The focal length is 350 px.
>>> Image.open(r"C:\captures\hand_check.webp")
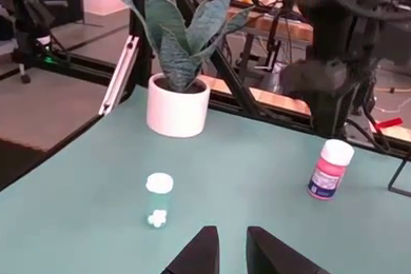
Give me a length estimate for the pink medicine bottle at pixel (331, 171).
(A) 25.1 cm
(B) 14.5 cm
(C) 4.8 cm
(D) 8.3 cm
(D) 8.3 cm
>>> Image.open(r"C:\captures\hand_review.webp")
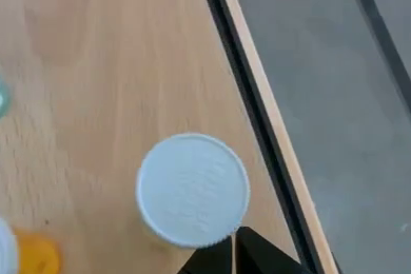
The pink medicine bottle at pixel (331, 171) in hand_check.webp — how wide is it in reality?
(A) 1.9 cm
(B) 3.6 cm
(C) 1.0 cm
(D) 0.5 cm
(B) 3.6 cm
